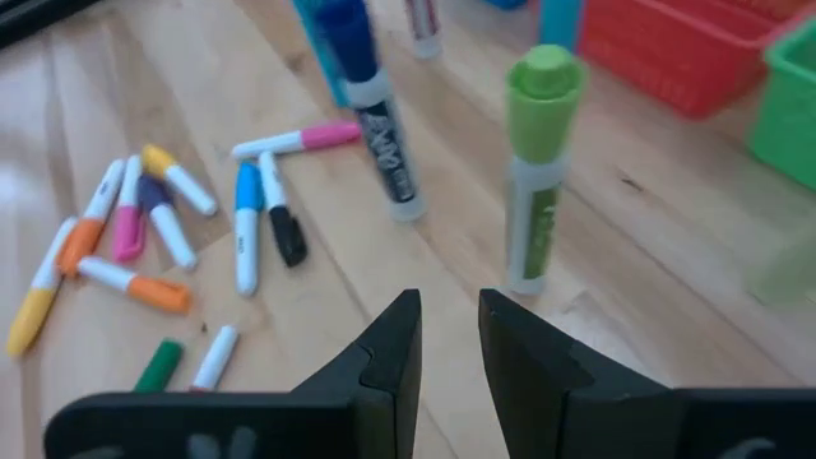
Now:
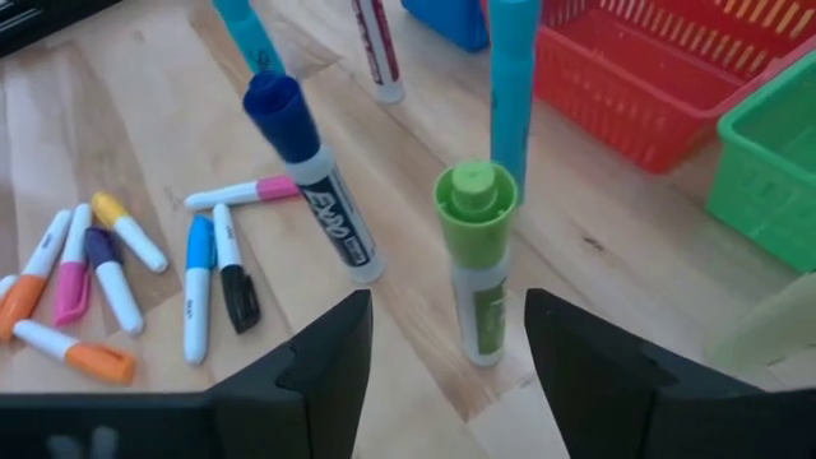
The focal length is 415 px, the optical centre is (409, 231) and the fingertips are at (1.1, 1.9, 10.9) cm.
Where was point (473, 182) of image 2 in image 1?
[545, 61]
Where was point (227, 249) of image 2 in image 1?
[275, 191]
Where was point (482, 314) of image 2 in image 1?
[535, 223]
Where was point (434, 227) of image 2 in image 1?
[474, 170]
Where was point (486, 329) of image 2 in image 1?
[536, 244]
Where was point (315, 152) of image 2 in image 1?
[377, 72]
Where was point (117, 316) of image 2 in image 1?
[172, 254]
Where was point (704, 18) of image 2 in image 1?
out of view
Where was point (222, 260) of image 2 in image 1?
[269, 202]
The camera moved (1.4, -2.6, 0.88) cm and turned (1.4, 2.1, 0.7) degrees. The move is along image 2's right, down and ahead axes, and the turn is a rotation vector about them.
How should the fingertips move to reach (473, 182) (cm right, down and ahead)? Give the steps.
Same point in image 1: (545, 61)
Lens distortion: small
With the camera's turn undone = (545, 61) rotated by (-1.4, -2.1, -0.7) degrees = (525, 73)
Shift in y = 73 − 182 = -109 px
Pixels from centre = 73 − 231 = -158 px
Depth = (focal length × move down − pixels from centre × move ahead) / shift = (415 × (-2.6) − (-158) × 0.88) / (-109) = (-1079 − (-139.04)) / (-109) = -939.96 / (-109) = 8.6 cm
Right of the camera = (x − centre x) × depth / focal length = (473 − 409) × 8.6 / 415 = 1.3 cm
Down from the camera = (y − centre y) × depth / focal length = (182 − 231) × 8.6 / 415 = -1.0 cm
From the fingertips = (right, down, depth) − fingertips = (1.3, -1.0, 8.6) − (1.1, 1.9, 10.9) = (0.2, -2.9, -2.3) cm
Is that point where the fingertips would close? no
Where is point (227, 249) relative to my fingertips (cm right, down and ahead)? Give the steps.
Same point in image 1: (275, 191)
Lens distortion: small
With the camera's turn undone = (275, 191) rotated by (-1.4, -2.1, -0.7) degrees = (258, 203)
Shift in y = 203 − 249 = -46 px
Pixels from centre = 203 − 231 = -28 px
Depth = (focal length × move down − pixels from centre × move ahead) / shift = (415 × (-2.6) − (-28) × 0.88) / (-46) = (-1079 − (-24.64)) / (-46) = -1054.36 / (-46) = 22.9 cm
Right of the camera = (x − centre x) × depth / focal length = (227 − 409) × 22.9 / 415 = -10.0 cm
Down from the camera = (y − centre y) × depth / focal length = (249 − 231) × 22.9 / 415 = 1.0 cm
From the fingertips = (right, down, depth) − fingertips = (-10.0, 1.0, 22.9) − (1.1, 1.9, 10.9) = (-11.1, -0.9, 12.0) cm
Is that point where the fingertips would close? no
